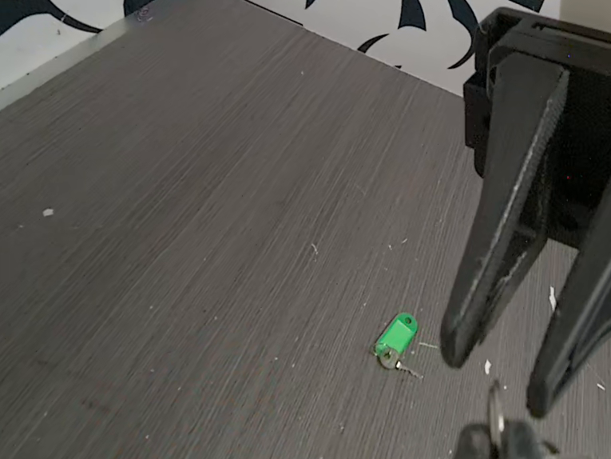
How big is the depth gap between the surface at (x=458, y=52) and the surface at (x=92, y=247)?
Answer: 23.8 centimeters
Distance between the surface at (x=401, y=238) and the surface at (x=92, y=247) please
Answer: 26.1 centimeters
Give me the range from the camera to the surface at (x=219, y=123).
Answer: 63.2 centimeters
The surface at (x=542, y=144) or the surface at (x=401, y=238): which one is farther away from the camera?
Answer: the surface at (x=401, y=238)
